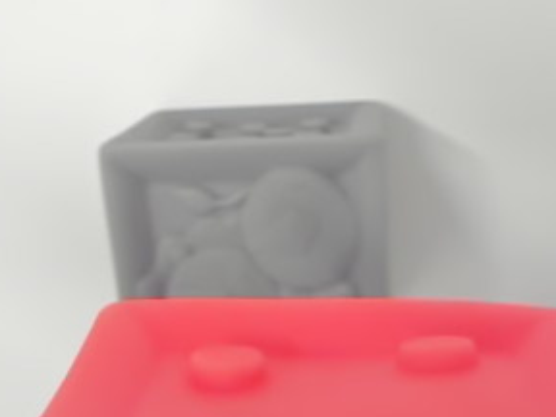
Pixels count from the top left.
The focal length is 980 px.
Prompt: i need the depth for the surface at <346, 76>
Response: 9 inches

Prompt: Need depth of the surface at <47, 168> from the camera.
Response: 10 inches

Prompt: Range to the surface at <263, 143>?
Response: 7 inches

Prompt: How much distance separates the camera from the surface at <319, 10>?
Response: 9 inches

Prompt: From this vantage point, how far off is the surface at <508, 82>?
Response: 9 inches

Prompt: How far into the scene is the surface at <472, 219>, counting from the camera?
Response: 10 inches

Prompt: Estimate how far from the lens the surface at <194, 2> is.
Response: 9 inches

